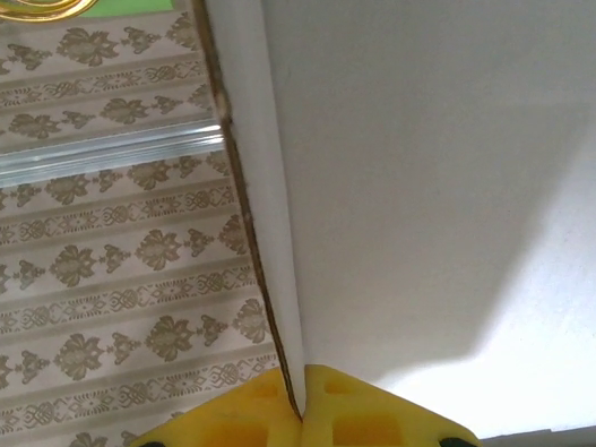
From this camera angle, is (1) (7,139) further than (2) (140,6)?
Yes

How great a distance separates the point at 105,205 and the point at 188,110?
20.9cm

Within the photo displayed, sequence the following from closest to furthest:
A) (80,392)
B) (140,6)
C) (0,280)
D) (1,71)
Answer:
(140,6) → (1,71) → (80,392) → (0,280)

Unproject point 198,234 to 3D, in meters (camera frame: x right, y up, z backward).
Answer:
(-0.162, -0.018, -0.721)

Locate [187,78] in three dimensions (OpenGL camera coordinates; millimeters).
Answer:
(-161, 210, -640)

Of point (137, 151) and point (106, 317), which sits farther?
point (137, 151)

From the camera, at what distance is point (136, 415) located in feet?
2.082

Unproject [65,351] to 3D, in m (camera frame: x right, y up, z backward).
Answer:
(-0.351, -0.192, -0.658)

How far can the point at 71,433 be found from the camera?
2.044 feet

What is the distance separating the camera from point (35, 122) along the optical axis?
65.6 centimetres

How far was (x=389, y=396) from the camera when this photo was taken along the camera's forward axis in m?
0.077

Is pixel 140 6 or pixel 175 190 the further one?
pixel 175 190

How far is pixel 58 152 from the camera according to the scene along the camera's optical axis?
0.719 metres

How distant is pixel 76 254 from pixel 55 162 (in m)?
0.159

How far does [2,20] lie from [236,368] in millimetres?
531

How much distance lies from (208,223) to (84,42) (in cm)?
31.5

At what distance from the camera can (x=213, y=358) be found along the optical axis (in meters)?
0.663

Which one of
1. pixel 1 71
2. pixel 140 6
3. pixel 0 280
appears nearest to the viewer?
pixel 140 6

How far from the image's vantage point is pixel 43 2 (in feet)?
0.796

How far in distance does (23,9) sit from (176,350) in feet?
1.721

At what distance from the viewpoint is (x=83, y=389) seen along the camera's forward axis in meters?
0.643

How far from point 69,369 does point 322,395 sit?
0.694 m

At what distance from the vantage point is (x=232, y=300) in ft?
2.267
